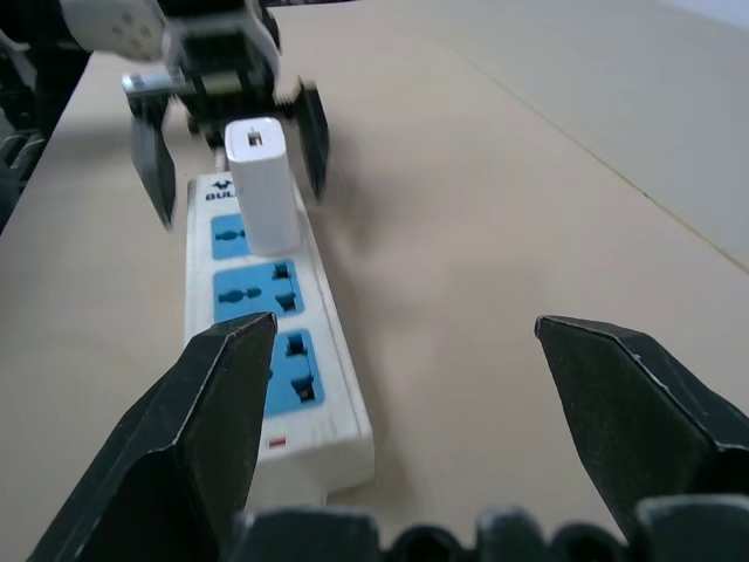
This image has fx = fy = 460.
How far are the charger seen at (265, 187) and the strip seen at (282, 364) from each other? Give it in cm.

6.9 cm

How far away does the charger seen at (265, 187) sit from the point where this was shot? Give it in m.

0.178 m

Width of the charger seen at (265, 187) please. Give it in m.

0.024 m

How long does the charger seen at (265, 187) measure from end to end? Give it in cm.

5.8 cm

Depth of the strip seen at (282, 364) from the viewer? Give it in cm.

15.7 cm

